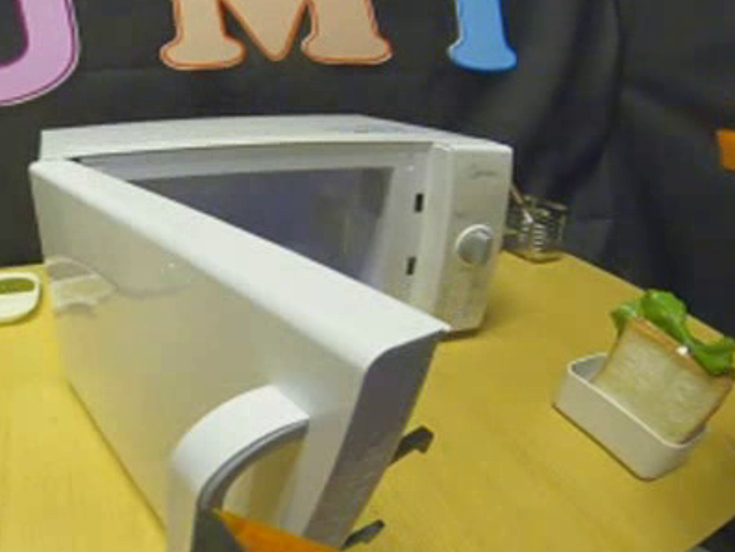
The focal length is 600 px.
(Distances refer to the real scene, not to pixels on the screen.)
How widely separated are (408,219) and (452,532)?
0.314m

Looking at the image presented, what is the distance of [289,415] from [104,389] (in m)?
0.235

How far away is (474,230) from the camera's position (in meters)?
0.566

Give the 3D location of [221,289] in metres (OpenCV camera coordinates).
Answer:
(-0.052, 0.006, 0.204)

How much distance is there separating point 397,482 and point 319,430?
10.11 inches

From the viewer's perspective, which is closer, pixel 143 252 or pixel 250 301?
pixel 250 301

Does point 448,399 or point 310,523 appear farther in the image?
point 448,399

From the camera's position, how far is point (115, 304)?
29.5 cm

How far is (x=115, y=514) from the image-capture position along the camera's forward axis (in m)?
0.320

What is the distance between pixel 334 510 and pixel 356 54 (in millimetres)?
773

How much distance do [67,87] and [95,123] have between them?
66 millimetres

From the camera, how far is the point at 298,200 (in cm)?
60.3

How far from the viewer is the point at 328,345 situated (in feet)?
0.547

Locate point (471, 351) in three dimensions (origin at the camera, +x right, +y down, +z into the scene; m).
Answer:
(0.112, 0.081, 0.605)

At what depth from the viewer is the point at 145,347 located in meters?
0.275

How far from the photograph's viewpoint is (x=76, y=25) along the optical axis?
0.633 metres

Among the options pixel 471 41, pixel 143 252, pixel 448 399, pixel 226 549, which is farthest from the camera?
pixel 471 41

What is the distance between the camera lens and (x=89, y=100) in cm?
68.2

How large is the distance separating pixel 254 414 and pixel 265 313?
0.117 feet

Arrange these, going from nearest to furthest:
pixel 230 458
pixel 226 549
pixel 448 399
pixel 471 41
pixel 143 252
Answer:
pixel 226 549 → pixel 230 458 → pixel 143 252 → pixel 448 399 → pixel 471 41

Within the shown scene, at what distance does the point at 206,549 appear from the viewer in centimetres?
13.1

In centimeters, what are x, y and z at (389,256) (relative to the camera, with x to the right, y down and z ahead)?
(2.3, -2.1, 58.5)

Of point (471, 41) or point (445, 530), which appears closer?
point (445, 530)
